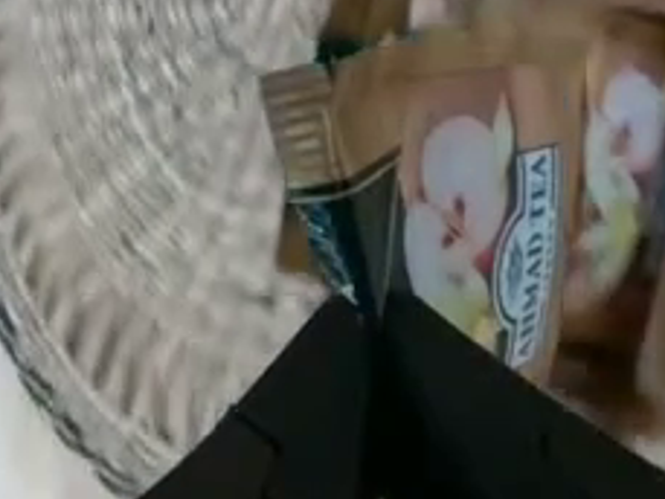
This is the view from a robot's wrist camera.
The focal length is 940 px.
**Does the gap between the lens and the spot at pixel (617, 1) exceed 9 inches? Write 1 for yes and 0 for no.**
0

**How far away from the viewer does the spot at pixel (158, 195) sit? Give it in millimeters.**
318 millimeters.

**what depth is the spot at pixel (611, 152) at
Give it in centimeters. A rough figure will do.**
18 centimeters.

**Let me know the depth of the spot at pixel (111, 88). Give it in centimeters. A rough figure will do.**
33 centimeters.

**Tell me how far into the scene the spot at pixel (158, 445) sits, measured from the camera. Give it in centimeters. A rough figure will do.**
32 centimeters.

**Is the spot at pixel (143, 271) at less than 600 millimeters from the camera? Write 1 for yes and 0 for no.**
1

